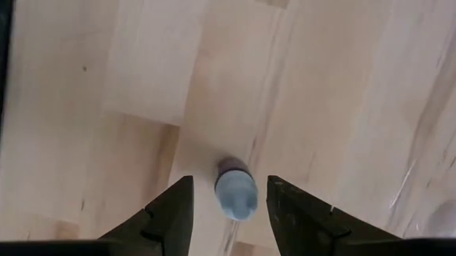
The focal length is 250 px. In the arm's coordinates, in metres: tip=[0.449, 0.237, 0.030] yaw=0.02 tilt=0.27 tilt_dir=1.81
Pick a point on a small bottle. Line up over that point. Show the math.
Small bottle: pixel (235, 191)
Where the gripper would land: (233, 185)
Error right in the image ≈ 0.000 m
Error up in the image ≈ -0.001 m
Image right, in the arm's axes = (cos(yaw), sin(yaw)) = (cos(0.02), sin(0.02)) = (1.000, 0.020)
Image up, in the arm's axes = (-sin(yaw), cos(yaw)) = (-0.020, 1.000)
Move = error right × image right + error up × image up = 0.000 × (1.000, 0.020) + (-0.001) × (-0.020, 1.000) = (0.000, -0.001) m
Goal = tip + move = (0.449, 0.237) + (0.000, -0.001) = (0.449, 0.236) m
Distance to move = √(0.000² + (-0.001)²) = 0.001 m
Already lined up (within 0.02 m)? 0.001 < 0.02, so yes
